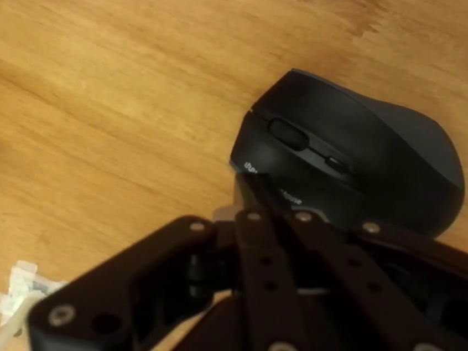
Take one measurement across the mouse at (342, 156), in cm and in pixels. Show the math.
True span ≈ 9.8 cm
Edge pixels: (243, 121), (463, 200)
Apparent span = sqrt((463 - 243)^2 + (200 - 121)^2) = 234 px
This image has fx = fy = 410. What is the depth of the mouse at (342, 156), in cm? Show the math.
Depth = focal length * true span / apparent span = 410 * 9.8 / 234 = 17.2 cm
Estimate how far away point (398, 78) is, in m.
0.188
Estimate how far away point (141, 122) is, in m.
0.210
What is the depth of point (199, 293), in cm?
12.3
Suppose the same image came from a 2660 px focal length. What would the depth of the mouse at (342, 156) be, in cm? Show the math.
Depth = focal length * true span / apparent span = 2660 * 9.8 / 234 = 111.4 cm
